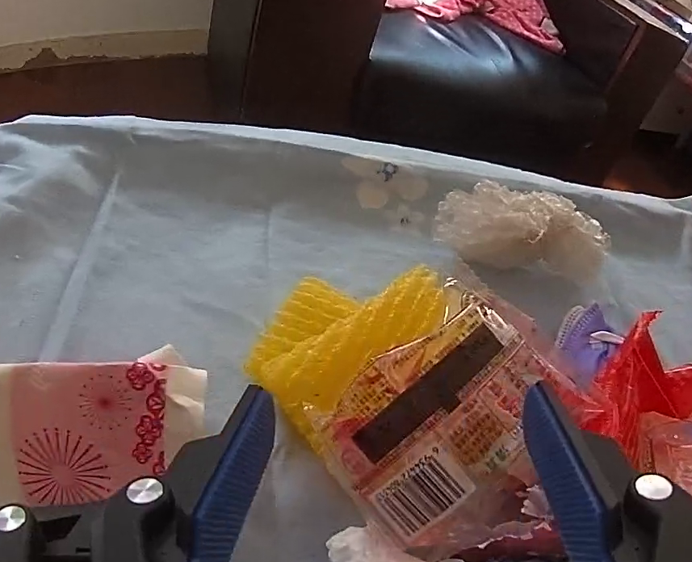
* **depth at the pink tissue pack:** 132 millimeters
